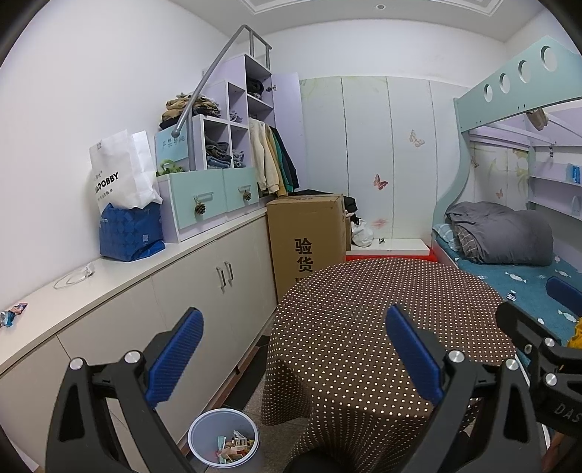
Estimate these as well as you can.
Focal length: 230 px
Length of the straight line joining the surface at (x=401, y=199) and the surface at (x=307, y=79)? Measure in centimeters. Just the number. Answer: 136.2
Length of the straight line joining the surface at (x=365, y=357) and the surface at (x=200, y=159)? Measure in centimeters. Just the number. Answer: 106.5
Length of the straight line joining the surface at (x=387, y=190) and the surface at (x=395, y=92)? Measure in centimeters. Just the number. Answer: 89.2
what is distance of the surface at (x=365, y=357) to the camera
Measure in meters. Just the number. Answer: 0.321
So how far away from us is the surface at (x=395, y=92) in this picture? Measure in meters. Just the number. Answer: 1.530
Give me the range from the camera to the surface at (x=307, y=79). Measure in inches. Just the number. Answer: 67.6
